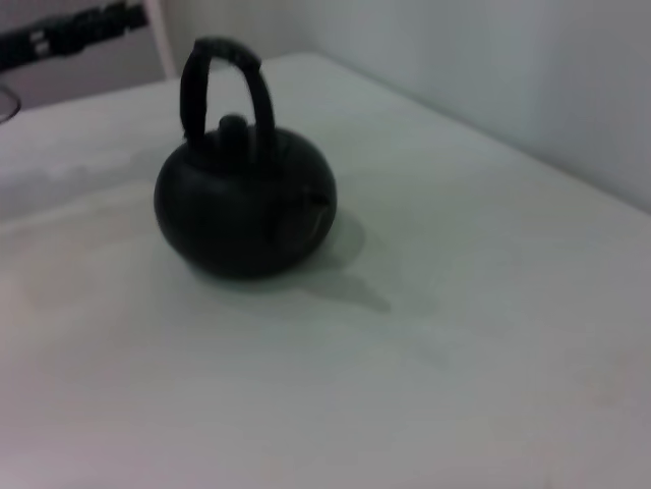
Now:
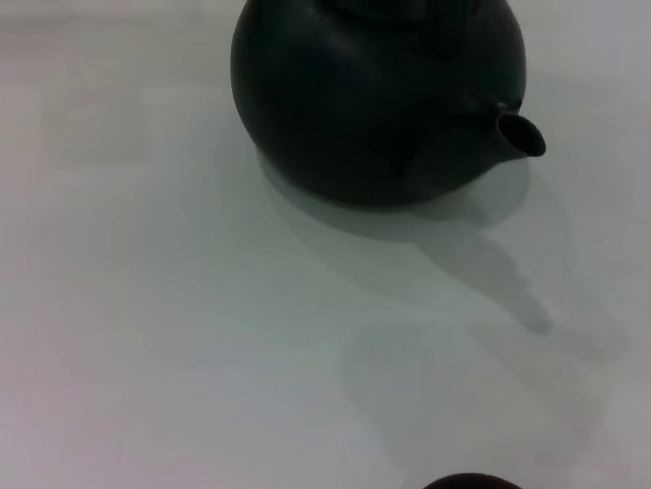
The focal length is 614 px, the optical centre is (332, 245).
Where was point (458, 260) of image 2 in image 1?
[330, 289]
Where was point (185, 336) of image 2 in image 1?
[173, 378]
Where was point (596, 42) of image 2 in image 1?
[391, 145]
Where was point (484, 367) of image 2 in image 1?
[357, 337]
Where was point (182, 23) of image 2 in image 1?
[118, 212]
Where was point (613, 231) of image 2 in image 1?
[419, 246]
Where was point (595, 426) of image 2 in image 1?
[425, 346]
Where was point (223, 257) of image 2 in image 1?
[184, 331]
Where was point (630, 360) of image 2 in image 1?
[440, 308]
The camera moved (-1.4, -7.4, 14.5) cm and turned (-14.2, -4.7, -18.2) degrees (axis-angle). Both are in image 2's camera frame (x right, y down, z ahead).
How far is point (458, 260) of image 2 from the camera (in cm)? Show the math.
Match in image 1: (330, 289)
Lens distortion: small
Corrected for the turn = (330, 289) rotated by (14.2, 4.7, 18.2) degrees = (391, 143)
Disparity in y = 143 - 260 = -117 px
Pixels from centre = 143 - 245 = -102 px
Depth = (focal length * move down - pixels from centre * move ahead) / disparity = (614 * (-7.4) - (-102) * 14.5) / (-117) = (-4543.6 - (-1479)) / (-117) = -3064.6 / (-117) = 26.2 cm
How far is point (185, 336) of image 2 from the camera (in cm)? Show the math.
Match in image 1: (173, 378)
Lens distortion: small
Corrected for the turn = (173, 378) rotated by (14.2, 4.7, 18.2) degrees = (218, 179)
Disparity in y = 179 - 336 = -157 px
Pixels from centre = 179 - 245 = -66 px
Depth = (focal length * move down - pixels from centre * move ahead) / disparity = (614 * (-7.4) - (-66) * 14.5) / (-157) = (-4543.6 - (-957)) / (-157) = -3586.6 / (-157) = 22.8 cm
